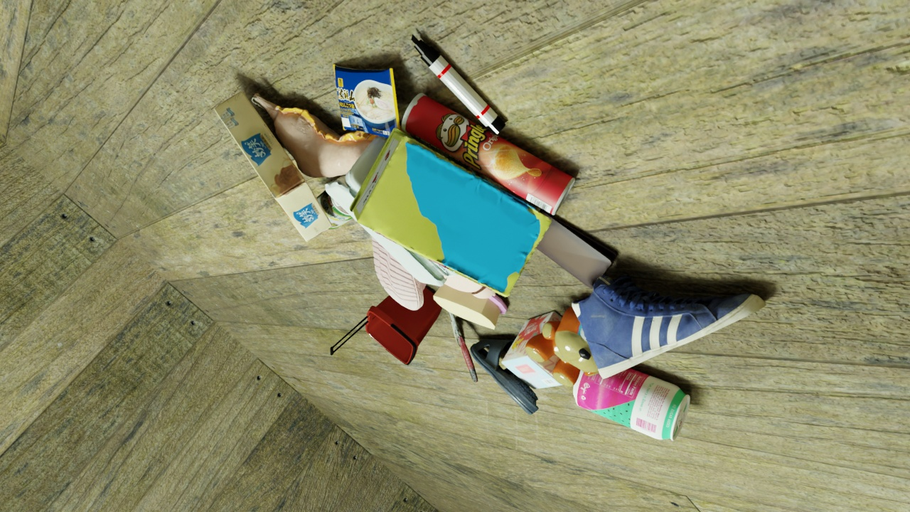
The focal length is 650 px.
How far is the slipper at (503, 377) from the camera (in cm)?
120.2
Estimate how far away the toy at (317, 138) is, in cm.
94.9
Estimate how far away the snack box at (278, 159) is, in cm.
103.7
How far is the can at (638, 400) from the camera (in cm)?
103.7
